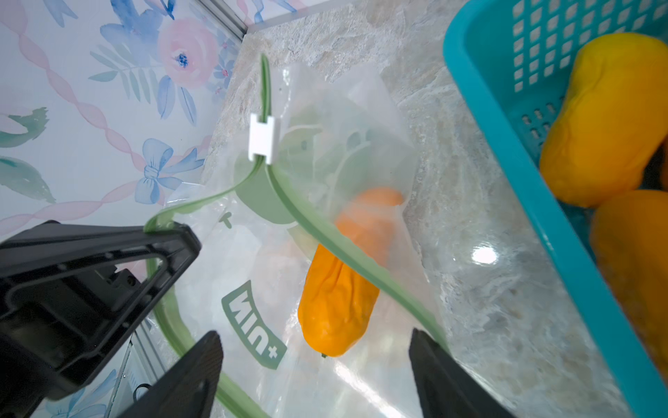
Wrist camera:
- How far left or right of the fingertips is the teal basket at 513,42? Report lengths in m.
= right 0.147
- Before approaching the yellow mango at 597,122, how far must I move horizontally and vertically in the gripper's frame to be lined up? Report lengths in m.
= right 0.188 / up 0.066
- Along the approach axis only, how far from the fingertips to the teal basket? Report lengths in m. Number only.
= 0.152
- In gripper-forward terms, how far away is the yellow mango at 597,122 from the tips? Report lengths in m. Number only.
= 0.106
